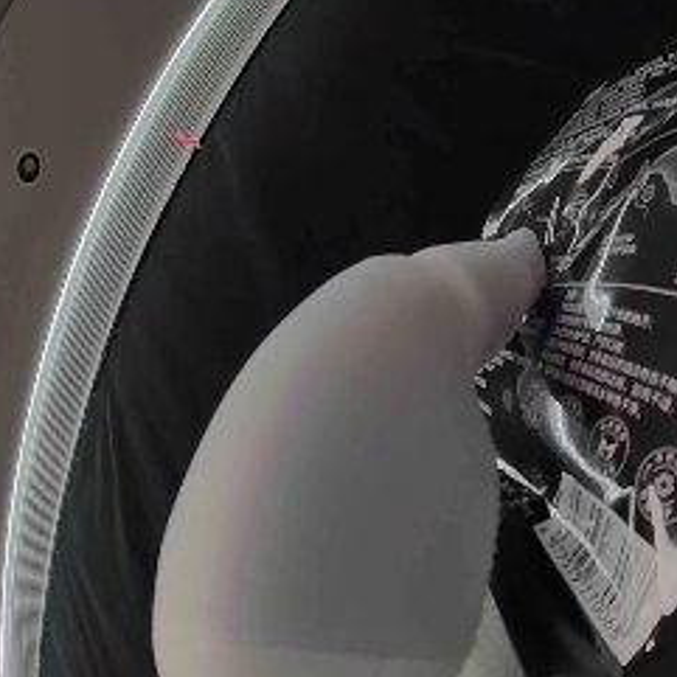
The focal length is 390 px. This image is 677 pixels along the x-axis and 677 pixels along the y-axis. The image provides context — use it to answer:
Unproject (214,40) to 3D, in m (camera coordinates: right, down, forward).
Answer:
(-0.461, -0.791, 1.152)

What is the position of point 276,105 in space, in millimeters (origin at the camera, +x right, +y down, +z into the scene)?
(-203, -545, 1066)

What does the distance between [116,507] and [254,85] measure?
117.4cm

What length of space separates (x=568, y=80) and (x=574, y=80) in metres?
0.01

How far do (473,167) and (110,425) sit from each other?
1.30 m

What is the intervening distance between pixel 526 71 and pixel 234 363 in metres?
0.82

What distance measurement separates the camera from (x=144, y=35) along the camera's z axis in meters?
1.01

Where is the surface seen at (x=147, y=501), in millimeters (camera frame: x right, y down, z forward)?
(-566, 368, 1034)

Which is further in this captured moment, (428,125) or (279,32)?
(279,32)

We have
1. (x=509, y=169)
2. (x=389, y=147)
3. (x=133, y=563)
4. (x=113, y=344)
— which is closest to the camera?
(x=509, y=169)

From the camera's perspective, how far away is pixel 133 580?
3.382 feet

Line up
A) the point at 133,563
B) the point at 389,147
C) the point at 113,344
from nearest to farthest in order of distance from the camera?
the point at 389,147, the point at 133,563, the point at 113,344

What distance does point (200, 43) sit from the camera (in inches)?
44.45

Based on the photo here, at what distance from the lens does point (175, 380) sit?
1041mm

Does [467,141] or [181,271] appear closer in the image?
[467,141]

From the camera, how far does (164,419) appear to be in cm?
104.2

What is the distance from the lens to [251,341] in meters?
0.89

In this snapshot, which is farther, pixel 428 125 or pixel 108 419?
pixel 108 419

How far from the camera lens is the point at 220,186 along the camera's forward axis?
1122 mm

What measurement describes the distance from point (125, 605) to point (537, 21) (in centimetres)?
168.9

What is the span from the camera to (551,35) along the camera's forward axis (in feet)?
1.97

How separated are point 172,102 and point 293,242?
0.70 metres

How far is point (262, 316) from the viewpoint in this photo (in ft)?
2.91
